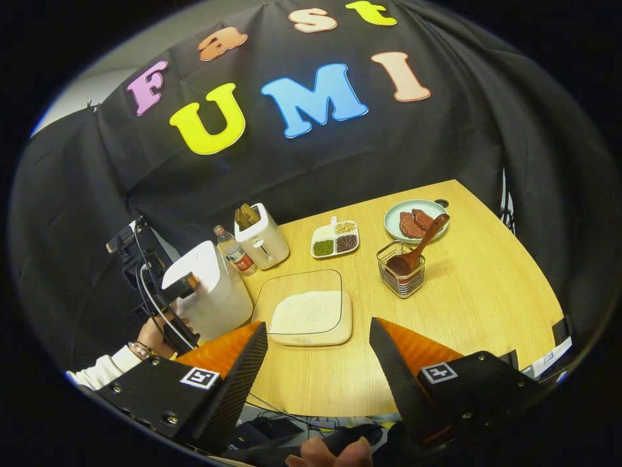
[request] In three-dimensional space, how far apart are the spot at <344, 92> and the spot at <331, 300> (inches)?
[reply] I'd say 30.9 inches.
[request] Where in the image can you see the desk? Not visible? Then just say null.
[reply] <482, 305>
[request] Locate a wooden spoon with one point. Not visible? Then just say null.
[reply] <417, 250>
